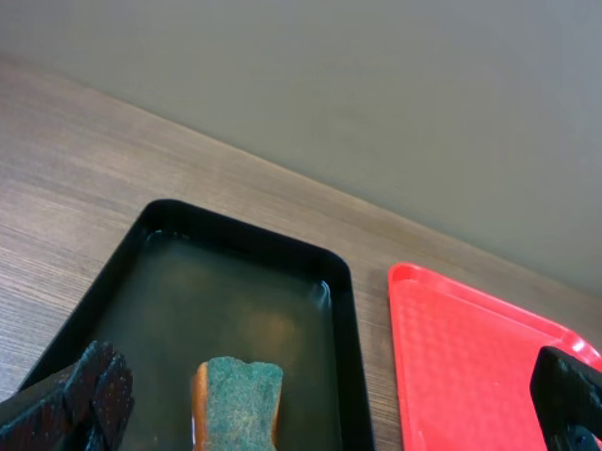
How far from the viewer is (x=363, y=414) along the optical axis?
0.888ft

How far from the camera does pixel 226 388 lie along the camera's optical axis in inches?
9.47

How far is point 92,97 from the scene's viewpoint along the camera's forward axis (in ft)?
1.838

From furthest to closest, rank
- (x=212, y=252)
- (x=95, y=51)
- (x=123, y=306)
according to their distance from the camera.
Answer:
(x=95, y=51) > (x=212, y=252) > (x=123, y=306)

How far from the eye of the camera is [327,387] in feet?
0.994

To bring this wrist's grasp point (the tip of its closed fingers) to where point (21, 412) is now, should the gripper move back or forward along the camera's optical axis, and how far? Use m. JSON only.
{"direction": "back", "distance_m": 0.027}

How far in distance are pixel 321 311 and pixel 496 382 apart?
0.185 meters

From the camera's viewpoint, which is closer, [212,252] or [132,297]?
[132,297]

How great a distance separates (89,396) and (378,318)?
0.339 meters

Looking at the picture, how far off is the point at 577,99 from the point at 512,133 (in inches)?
3.65

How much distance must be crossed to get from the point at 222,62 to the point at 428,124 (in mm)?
294

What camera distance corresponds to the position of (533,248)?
0.647 m

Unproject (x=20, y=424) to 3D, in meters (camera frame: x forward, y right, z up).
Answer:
(0.068, -0.044, -0.032)

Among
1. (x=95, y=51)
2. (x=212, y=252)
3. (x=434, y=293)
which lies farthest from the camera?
(x=95, y=51)

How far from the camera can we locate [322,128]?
1.914 ft

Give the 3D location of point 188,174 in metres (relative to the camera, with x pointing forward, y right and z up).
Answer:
(0.487, -0.130, 0.059)

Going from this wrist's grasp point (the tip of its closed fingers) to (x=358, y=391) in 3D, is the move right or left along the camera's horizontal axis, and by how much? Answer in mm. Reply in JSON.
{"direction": "right", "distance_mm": 34}

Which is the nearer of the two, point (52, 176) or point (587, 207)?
point (52, 176)

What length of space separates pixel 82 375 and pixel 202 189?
401mm

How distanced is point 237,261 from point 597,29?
0.526 meters

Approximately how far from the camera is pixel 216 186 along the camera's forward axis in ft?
1.614

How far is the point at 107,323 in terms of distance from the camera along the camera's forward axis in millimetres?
282

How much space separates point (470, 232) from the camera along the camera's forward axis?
0.642m

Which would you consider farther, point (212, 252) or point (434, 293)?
point (434, 293)

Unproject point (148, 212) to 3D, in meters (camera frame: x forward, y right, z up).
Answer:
(0.356, -0.129, 0.011)

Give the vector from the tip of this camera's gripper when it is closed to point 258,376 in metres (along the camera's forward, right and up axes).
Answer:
(0.158, -0.032, -0.059)

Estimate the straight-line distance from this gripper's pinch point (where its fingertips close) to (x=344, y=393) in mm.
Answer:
222
